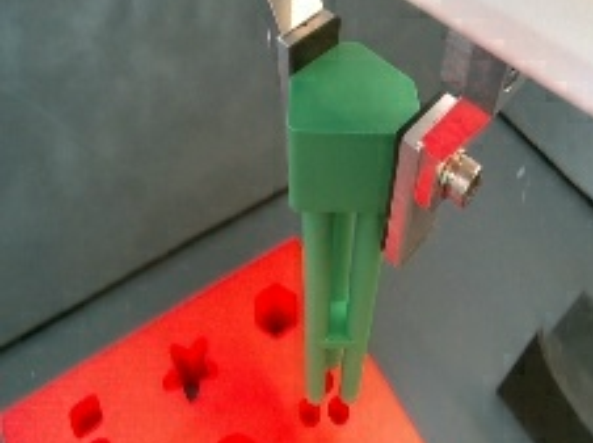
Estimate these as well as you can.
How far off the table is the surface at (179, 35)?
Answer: Relative to the table, the height of the surface at (179, 35) is 10.8 cm.
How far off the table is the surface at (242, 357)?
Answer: The surface at (242, 357) is 4.9 cm above the table.
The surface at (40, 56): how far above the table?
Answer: Relative to the table, the height of the surface at (40, 56) is 11.8 cm.
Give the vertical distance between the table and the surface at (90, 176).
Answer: Measured up from the table, the surface at (90, 176) is at 5.9 cm.
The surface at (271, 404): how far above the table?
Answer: Measured up from the table, the surface at (271, 404) is at 4.9 cm.
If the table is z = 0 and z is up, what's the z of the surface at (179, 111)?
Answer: Relative to the table, the height of the surface at (179, 111) is 7.2 cm.
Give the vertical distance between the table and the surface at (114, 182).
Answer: Relative to the table, the height of the surface at (114, 182) is 5.2 cm.
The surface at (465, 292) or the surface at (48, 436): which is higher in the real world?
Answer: The one that's higher is the surface at (48, 436).
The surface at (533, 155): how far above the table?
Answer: Measured up from the table, the surface at (533, 155) is at 0.0 cm.
